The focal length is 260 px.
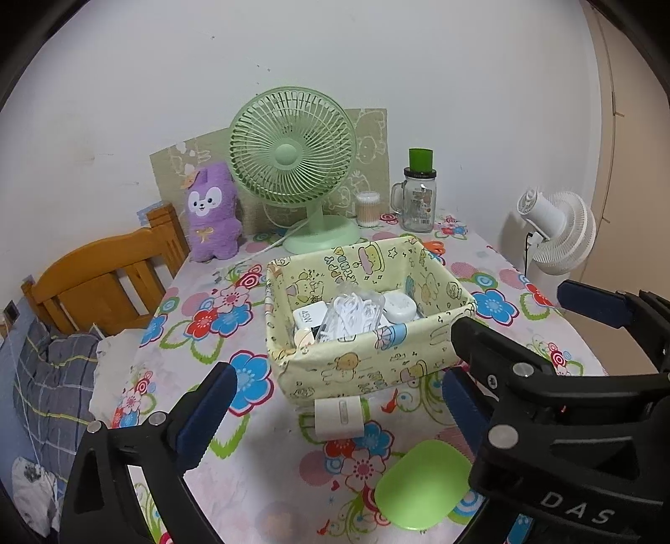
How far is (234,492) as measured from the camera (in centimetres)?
17.9

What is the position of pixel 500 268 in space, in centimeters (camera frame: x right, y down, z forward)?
(31.3, -4.7, 42.3)

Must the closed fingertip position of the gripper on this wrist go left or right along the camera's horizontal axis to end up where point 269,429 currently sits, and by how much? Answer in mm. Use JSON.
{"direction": "left", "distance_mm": 71}

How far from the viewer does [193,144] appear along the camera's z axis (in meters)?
0.466

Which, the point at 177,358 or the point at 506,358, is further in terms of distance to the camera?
the point at 177,358

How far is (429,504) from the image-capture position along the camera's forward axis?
6.11 inches

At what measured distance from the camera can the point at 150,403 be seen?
257 mm

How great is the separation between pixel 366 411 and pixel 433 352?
9.3 centimetres

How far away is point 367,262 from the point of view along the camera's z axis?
0.335m

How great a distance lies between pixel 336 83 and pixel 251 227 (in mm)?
422

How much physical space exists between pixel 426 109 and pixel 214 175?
546 mm

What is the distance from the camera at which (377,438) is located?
8.74 inches

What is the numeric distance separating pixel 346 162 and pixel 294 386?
345 millimetres

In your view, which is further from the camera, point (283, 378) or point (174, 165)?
point (174, 165)

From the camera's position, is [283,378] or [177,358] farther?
[177,358]

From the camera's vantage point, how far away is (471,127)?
0.538 m

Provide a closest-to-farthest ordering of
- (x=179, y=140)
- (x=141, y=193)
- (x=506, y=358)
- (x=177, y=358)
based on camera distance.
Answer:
(x=506, y=358) < (x=177, y=358) < (x=179, y=140) < (x=141, y=193)

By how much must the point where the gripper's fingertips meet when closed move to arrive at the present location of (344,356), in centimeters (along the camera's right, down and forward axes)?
(0.6, 1.6, 7.0)

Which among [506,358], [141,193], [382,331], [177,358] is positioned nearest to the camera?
[506,358]

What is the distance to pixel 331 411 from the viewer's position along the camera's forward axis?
0.227m

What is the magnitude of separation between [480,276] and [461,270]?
0.123 feet

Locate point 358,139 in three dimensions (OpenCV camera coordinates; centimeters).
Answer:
(5.0, -36.9, 54.0)

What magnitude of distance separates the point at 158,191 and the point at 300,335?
567 millimetres

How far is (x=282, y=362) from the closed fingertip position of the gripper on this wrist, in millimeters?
76

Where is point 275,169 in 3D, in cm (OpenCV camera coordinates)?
(-9.8, -19.3, 36.3)

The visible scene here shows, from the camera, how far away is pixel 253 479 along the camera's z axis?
7.55 inches

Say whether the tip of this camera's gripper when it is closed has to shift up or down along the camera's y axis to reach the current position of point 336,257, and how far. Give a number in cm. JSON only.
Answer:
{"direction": "up", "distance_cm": 7.9}
